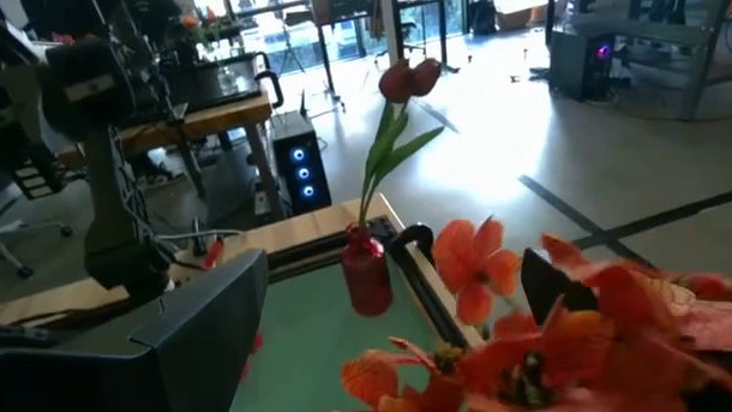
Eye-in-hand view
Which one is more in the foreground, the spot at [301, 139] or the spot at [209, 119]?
the spot at [209, 119]
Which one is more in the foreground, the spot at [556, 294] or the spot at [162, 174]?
the spot at [556, 294]
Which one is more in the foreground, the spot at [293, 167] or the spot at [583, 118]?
the spot at [293, 167]
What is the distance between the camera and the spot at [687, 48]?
about 2.46 m
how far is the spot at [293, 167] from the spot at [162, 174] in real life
about 1.22 m
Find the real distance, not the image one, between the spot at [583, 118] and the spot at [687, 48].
about 0.70 m
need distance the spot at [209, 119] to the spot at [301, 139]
about 0.74 m
